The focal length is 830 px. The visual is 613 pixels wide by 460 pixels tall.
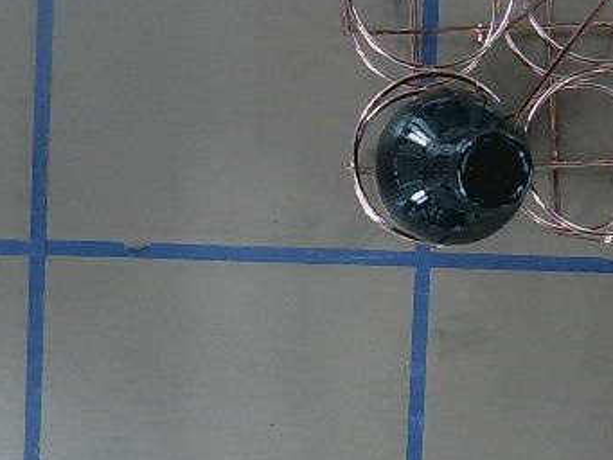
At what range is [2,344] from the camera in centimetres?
54.5

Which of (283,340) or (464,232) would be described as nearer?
(464,232)

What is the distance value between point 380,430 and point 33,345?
8.95 inches

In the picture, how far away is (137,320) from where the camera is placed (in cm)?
54.0

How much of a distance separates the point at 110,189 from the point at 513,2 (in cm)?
27.4

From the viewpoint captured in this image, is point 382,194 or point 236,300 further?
point 236,300

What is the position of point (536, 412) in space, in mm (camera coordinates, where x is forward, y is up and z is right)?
(524, -118, 148)

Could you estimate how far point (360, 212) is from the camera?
0.53 m

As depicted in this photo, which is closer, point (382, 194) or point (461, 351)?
point (382, 194)

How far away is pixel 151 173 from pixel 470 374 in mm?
240

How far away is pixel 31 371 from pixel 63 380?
2.1 centimetres

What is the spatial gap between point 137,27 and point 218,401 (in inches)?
9.54

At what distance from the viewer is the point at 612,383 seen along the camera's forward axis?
520 mm

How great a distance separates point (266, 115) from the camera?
1.747 ft

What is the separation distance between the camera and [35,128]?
1.777 ft

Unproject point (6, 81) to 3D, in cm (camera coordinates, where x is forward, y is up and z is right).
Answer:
(54.2, 9.3, -18.8)

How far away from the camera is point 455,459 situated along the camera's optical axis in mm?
527

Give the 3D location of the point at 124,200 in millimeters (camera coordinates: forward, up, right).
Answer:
(539, 19, -114)

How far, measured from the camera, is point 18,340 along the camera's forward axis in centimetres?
54.4

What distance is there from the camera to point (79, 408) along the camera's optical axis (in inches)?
21.36

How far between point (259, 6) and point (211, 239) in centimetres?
15.1
